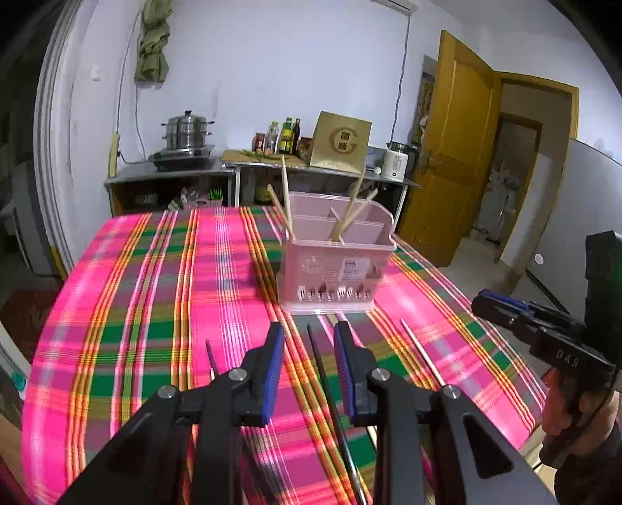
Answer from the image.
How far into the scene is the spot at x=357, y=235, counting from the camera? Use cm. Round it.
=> 33 cm
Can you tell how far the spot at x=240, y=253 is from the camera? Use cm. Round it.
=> 43 cm
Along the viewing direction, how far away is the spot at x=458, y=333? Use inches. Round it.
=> 13 in
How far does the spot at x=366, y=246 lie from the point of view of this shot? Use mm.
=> 289 mm
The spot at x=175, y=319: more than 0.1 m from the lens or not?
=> Yep
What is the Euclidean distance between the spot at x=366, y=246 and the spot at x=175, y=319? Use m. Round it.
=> 0.27 m
